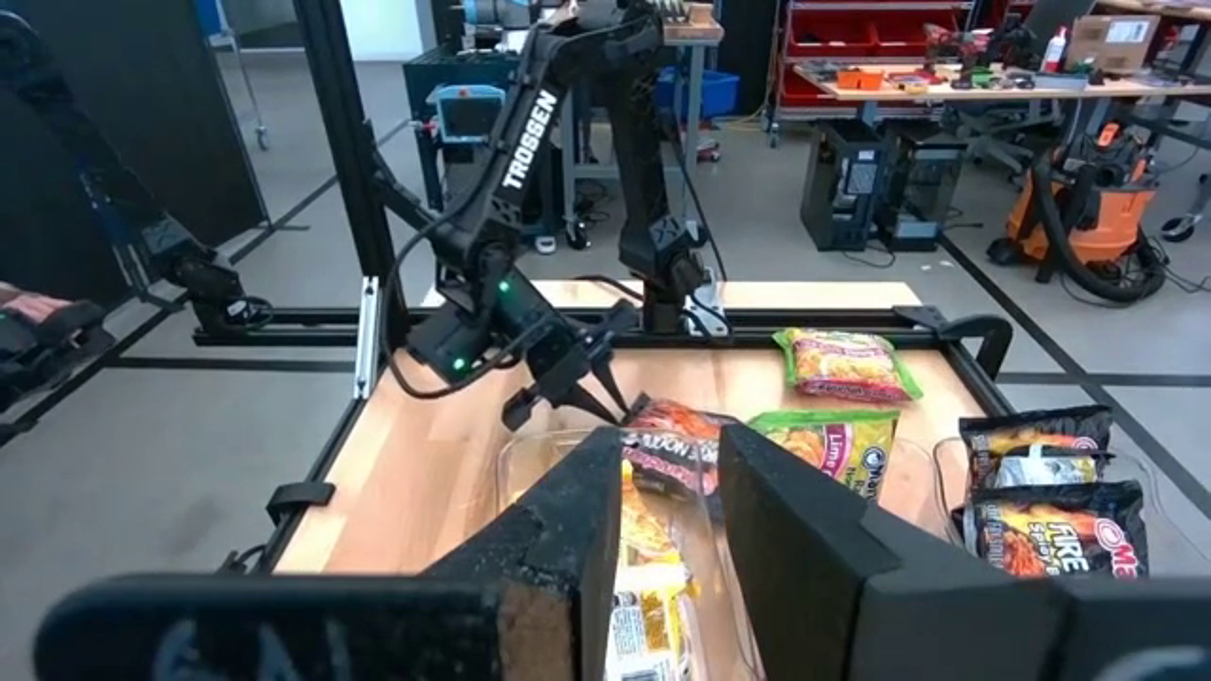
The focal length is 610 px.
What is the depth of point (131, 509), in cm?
165.5
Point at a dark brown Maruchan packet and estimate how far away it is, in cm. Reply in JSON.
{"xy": [1053, 530], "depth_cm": 43.3}
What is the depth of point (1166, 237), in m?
2.976
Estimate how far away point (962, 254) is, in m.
2.900
